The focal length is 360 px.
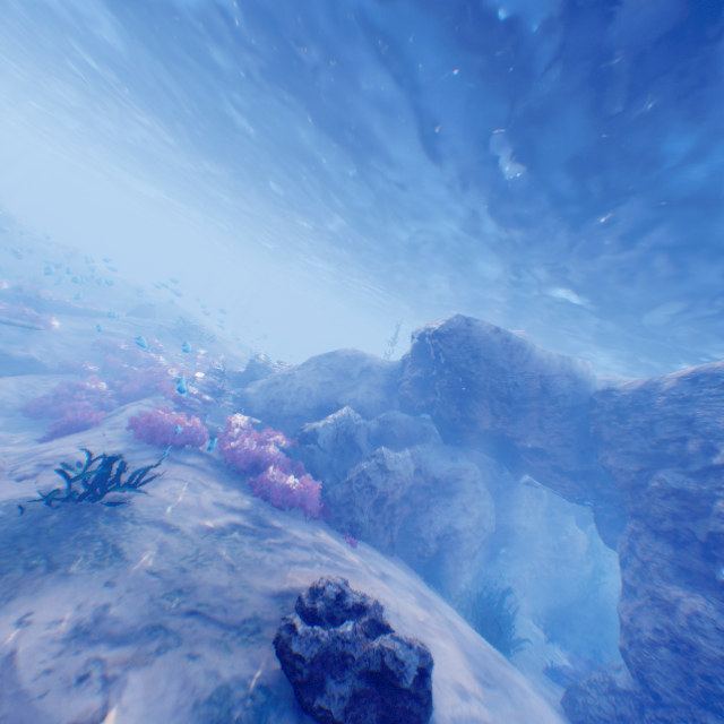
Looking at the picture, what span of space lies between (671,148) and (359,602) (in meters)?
10.4

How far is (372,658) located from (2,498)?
21.5 feet

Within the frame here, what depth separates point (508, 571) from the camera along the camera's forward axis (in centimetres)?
1472

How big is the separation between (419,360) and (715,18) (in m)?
9.81

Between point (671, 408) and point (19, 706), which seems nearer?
point (19, 706)

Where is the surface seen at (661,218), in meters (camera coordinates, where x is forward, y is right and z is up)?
(9.45, 7.81, 3.73)

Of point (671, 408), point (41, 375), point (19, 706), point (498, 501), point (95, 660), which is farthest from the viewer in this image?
point (41, 375)

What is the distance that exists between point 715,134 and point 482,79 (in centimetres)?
468

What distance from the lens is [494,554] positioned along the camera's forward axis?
14.5 m

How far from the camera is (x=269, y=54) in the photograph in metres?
10.8

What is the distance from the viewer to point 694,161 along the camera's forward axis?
7.58m

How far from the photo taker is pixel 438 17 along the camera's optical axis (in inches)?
290

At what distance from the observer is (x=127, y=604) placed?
4.33 metres

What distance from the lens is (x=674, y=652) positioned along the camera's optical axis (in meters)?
6.58

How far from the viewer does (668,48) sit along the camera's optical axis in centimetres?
600

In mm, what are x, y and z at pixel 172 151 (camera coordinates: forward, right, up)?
(24344, -12742, 14188)

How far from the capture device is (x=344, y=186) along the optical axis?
1667cm

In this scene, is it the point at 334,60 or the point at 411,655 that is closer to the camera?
the point at 411,655

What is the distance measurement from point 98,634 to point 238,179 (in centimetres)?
2475

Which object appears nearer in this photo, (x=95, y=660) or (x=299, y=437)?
(x=95, y=660)

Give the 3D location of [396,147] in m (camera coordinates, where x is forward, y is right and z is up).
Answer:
(12.07, 1.15, 7.15)

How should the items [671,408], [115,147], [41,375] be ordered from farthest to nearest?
1. [115,147]
2. [41,375]
3. [671,408]

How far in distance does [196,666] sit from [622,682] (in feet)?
28.8
